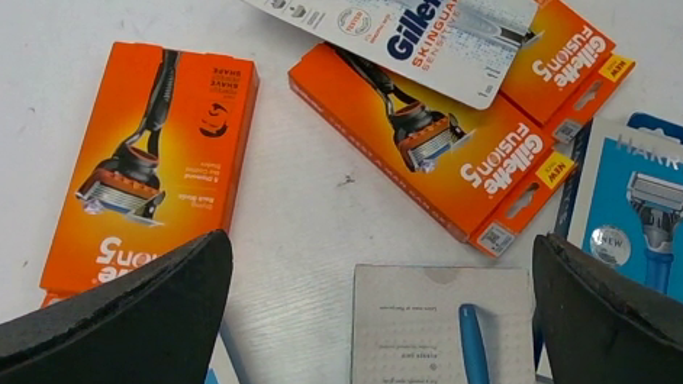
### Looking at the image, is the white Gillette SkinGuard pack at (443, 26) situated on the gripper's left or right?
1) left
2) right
2) right

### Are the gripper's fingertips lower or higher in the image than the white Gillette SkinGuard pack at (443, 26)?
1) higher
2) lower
2) lower

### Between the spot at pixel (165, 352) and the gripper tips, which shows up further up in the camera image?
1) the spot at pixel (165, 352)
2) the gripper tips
2) the gripper tips

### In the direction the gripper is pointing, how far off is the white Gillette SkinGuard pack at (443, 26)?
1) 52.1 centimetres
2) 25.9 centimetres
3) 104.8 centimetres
2) 25.9 centimetres

